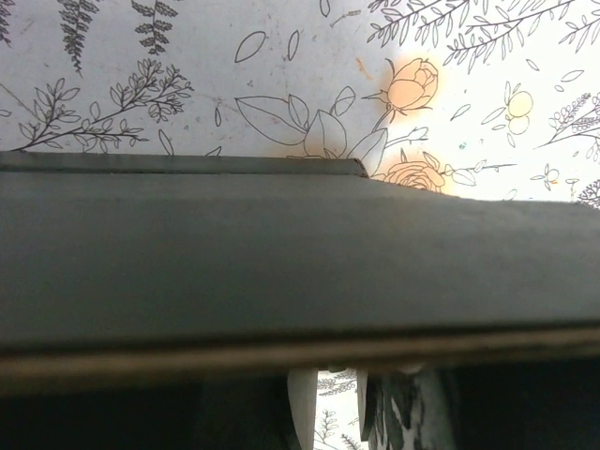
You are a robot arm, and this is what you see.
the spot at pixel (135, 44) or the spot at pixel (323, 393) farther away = The spot at pixel (323, 393).
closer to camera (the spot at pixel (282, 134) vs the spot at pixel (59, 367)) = The spot at pixel (59, 367).
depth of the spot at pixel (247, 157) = 14.2 cm.
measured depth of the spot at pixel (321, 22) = 12.7 cm.
